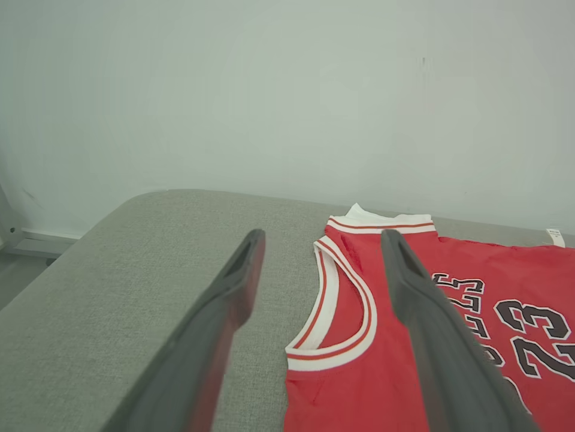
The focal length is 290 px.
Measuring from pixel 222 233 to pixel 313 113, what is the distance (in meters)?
0.316

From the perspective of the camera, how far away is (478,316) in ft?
0.929

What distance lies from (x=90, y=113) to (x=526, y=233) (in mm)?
863

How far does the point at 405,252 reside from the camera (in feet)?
0.303

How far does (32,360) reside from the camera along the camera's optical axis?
0.248 m

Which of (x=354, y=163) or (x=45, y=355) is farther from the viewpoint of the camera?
(x=354, y=163)

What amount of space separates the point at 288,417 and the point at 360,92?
52.1 centimetres

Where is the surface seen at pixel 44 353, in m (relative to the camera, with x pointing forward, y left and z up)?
(0.254, 0.199, -0.112)

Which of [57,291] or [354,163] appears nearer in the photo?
[57,291]

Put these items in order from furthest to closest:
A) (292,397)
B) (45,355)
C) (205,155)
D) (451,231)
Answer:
(205,155) > (451,231) > (45,355) > (292,397)

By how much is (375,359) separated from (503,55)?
22.42 inches

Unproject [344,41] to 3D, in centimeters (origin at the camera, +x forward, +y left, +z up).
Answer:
(50.0, -10.0, 31.0)

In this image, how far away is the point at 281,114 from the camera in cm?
58.0

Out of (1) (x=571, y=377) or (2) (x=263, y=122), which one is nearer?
(1) (x=571, y=377)

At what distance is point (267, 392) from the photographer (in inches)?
9.00

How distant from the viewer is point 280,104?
570mm

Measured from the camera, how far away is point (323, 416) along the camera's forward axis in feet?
0.688

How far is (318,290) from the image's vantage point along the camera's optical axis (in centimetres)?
30.9

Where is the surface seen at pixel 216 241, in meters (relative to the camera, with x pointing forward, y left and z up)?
(0.379, 0.088, -0.032)

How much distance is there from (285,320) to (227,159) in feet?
1.450

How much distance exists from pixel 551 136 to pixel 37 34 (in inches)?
40.33

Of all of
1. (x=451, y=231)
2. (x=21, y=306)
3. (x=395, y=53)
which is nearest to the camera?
(x=21, y=306)

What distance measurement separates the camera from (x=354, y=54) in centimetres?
50.9
